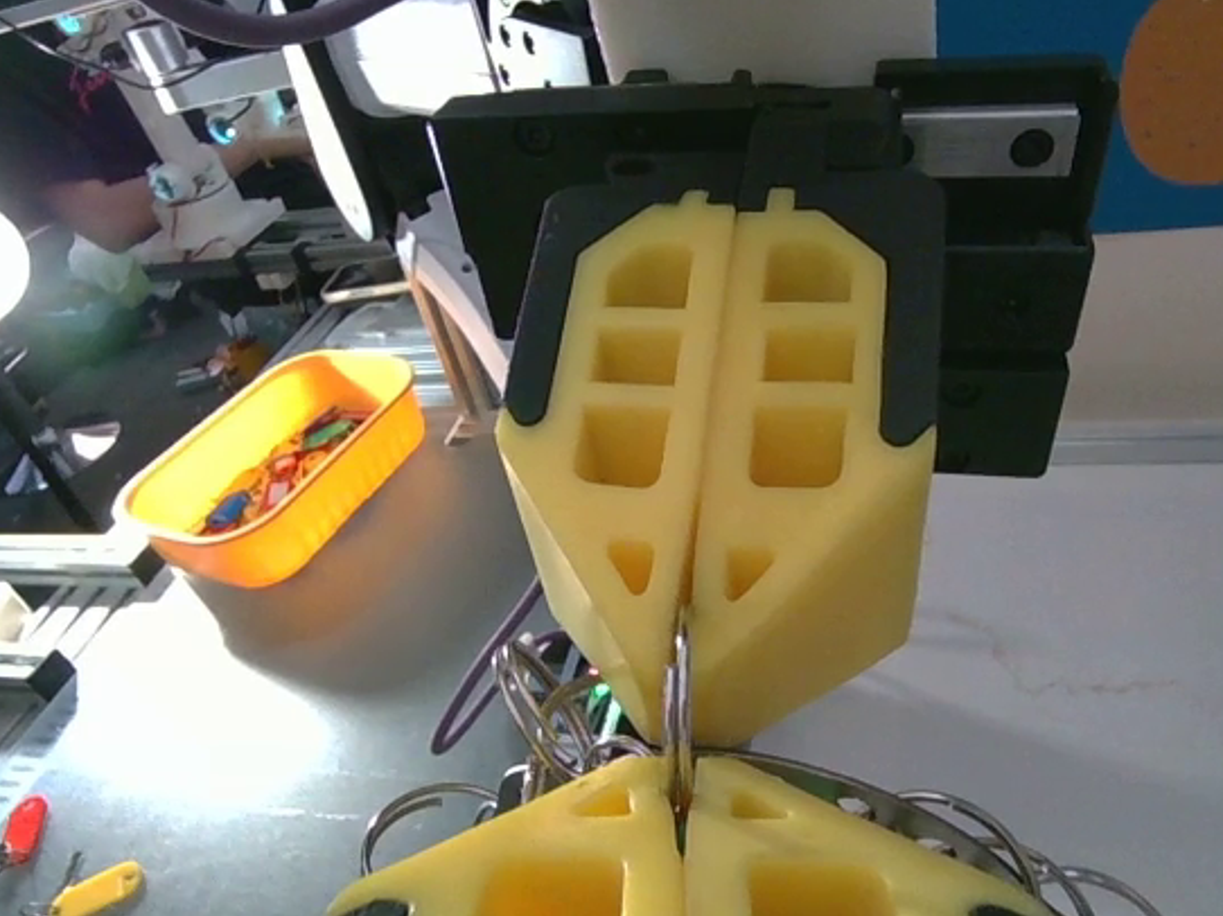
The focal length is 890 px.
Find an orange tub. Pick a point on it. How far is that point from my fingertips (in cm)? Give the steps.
Where the fingertips would meet: at (687, 804), depth ≈ 9.4 cm
Orange tub: at (174, 492), depth ≈ 72.0 cm
Ahead = object depth − fingertip depth = 72.0 − 9.4 = 62.6 cm
Right of the fingertips ≈ -41.0 cm
Down from the fingertips ≈ -2.9 cm
Total distance = √(ahead² + right² + down²) = √(62.6² + (-41.0)² + (-2.9)²) = 74.9 cm
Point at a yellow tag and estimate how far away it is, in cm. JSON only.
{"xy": [95, 894], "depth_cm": 49.0}
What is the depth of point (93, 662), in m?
0.644
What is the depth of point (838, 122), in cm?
11.8
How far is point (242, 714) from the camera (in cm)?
58.2
